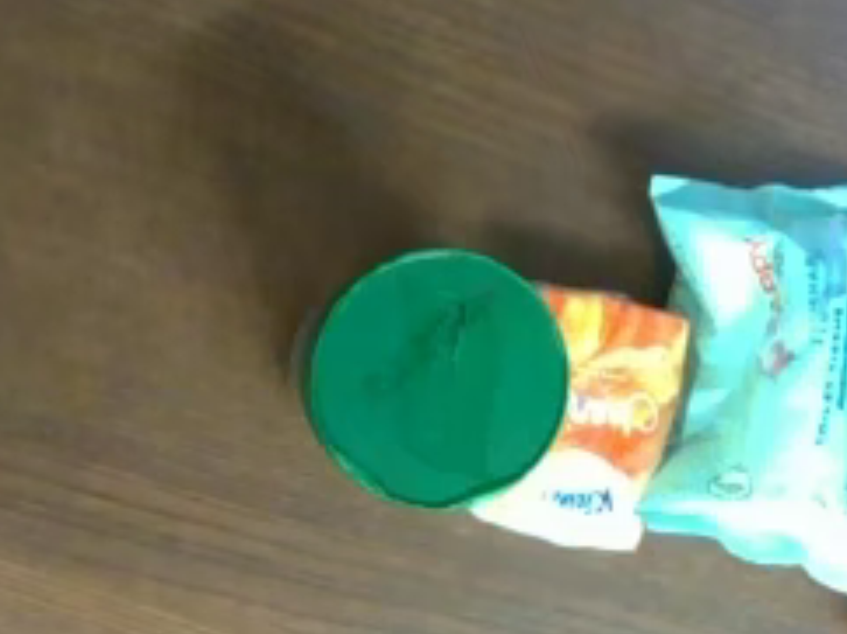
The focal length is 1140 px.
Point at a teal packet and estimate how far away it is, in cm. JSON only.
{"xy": [778, 246], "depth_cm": 33.8}
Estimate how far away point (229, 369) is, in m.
0.369
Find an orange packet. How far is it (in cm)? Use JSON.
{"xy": [568, 506], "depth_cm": 34.3}
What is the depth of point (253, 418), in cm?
36.9
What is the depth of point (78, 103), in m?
0.367
